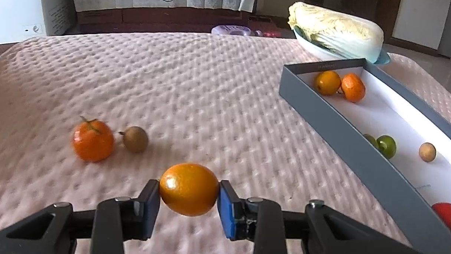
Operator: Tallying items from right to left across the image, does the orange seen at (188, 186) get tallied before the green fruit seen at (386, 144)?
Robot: No.
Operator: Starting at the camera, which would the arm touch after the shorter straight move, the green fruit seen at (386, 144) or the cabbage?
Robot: The green fruit.
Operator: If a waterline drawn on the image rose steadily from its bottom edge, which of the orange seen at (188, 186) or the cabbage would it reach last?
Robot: The cabbage.
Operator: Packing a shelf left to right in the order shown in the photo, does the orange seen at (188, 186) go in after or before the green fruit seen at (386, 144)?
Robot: Before.
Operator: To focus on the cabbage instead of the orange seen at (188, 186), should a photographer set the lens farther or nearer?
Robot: Farther.
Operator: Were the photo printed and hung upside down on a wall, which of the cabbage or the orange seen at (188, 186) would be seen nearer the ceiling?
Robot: The orange.
